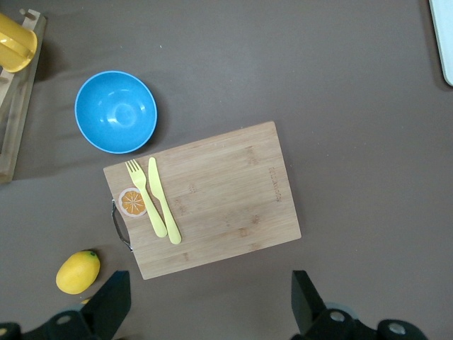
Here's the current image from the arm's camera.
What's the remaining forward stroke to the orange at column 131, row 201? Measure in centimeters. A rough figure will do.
approximately 35 cm
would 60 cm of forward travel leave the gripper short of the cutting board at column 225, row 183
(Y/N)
N
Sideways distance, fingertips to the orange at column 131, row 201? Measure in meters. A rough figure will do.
left by 0.17 m
